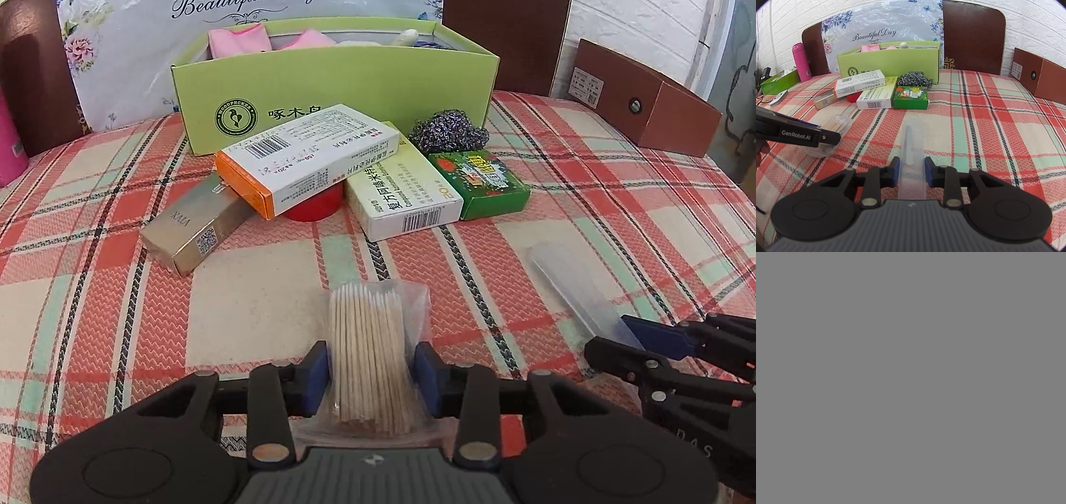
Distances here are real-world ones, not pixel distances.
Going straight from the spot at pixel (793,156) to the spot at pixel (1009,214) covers 268 millimeters.
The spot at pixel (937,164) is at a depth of 166 millimeters.
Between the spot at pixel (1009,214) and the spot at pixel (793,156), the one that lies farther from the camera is the spot at pixel (793,156).
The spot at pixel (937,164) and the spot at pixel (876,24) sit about 486 millimeters from each other.
